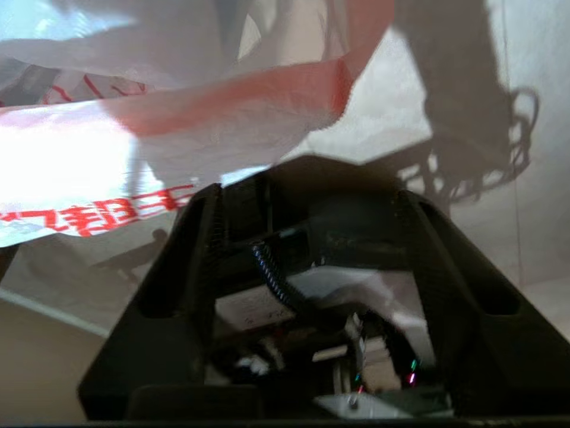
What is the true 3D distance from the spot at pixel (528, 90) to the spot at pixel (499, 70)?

Close to 6.6 centimetres.

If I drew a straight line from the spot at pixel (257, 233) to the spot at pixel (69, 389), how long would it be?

71.7 centimetres

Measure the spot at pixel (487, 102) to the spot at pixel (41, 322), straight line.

Roughly 105.7 centimetres.

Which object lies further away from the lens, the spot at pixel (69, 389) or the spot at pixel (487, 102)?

The spot at pixel (69, 389), it's more distant.

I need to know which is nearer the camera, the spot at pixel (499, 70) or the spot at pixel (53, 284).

The spot at pixel (499, 70) is nearer.

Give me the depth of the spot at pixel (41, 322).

Roughly 92.3 centimetres from the viewpoint.

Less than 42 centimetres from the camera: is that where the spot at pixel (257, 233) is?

no

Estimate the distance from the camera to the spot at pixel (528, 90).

It's 57.7 centimetres away.

